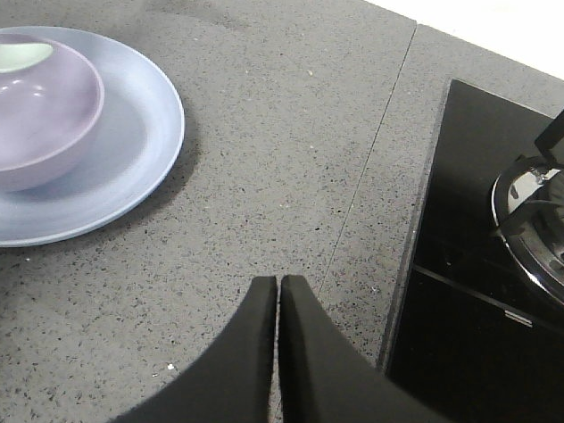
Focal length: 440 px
[request] Identify whichever of the spot at pixel column 496, row 232 and the spot at pixel column 344, row 31 lies farther from the camera.
[reply] I'd go with the spot at pixel column 344, row 31.
[request] Can you tell if the spot at pixel column 111, row 303 is more than 0.5 meters away from the camera?
[reply] nope
[request] Which sits further from the lens, the spot at pixel column 189, row 410 or the spot at pixel column 495, row 46?
[reply] The more distant is the spot at pixel column 495, row 46.
[request] distance from camera to the spot at pixel column 491, row 208?
[reply] 0.398 meters, roughly.
[request] Work out how far the spot at pixel column 405, row 159 is from the camera's viewpoint.
[reply] 0.423 meters.
